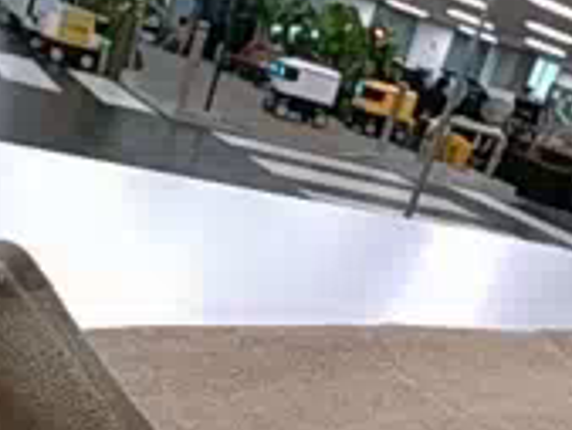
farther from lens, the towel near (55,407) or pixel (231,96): pixel (231,96)
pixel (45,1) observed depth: 675.7 centimeters
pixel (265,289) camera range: 54.0 centimeters
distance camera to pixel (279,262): 62.1 centimeters
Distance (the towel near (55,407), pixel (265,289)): 32.6 centimeters
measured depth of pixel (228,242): 62.4 centimeters
